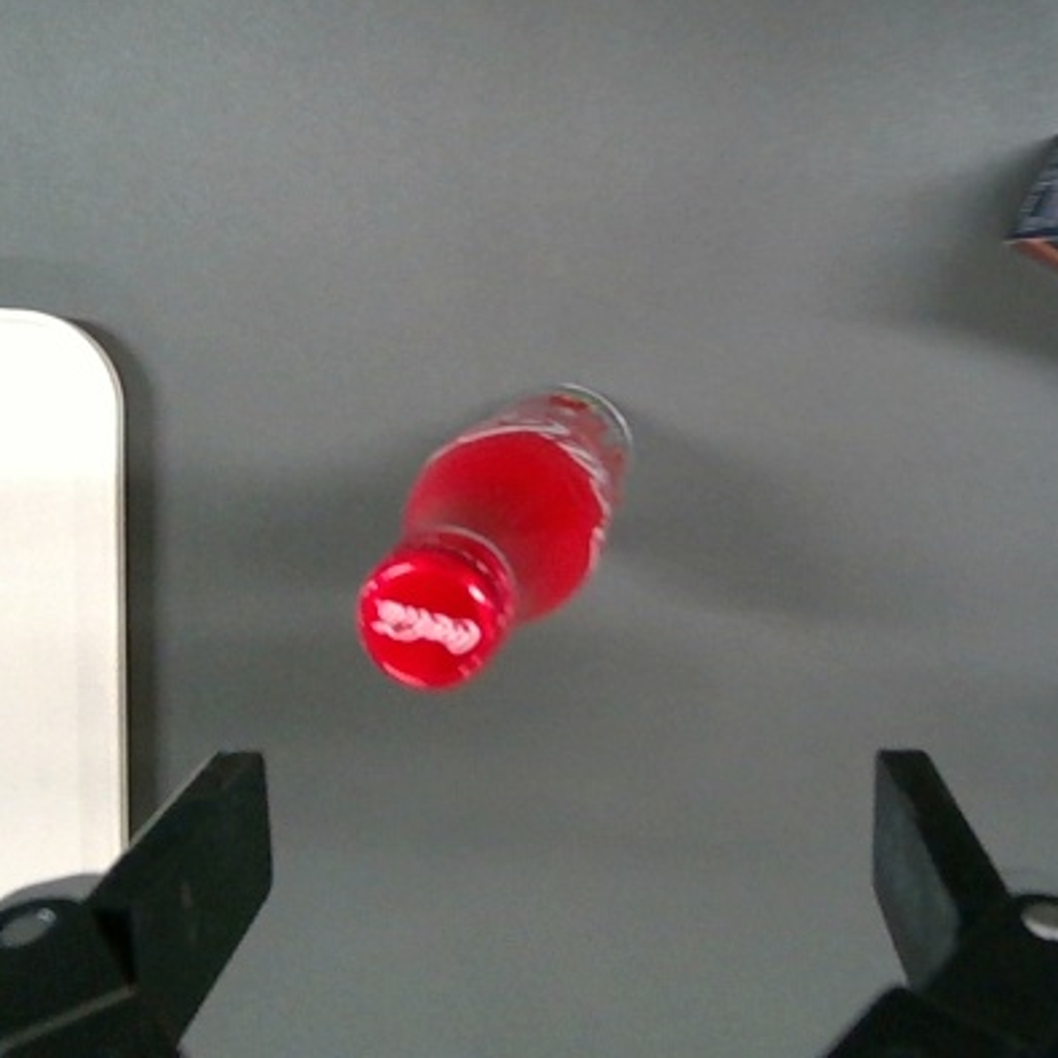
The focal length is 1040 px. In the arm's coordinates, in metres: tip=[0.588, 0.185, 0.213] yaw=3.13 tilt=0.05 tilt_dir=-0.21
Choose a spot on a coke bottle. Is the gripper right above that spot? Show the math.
Coke bottle: pixel (510, 507)
Going straight down, the gripper lands at: (632, 489)
Gap right in the image ≈ -0.020 m
Gap up in the image ≈ 0.024 m
Image right, in the arm's axes = (cos(yaw), sin(yaw)) = (cos(3.13), sin(3.13)) = (-1.000, 0.012)
Image up, in the arm's axes = (-sin(yaw), cos(yaw)) = (-0.012, -1.000)
Move = gap right · image right + gap up · image up = -0.020 · (-1.000, 0.012) + 0.024 · (-0.012, -1.000) = (0.020, -0.024) m
Target = tip + move = (0.588, 0.185) + (0.020, -0.024) = (0.608, 0.161) m
Distance to move = √(0.020² + (-0.024)²) = 0.031 m
Lined up (within 0.02 m)? 0.031 ≥ 0.02, so no
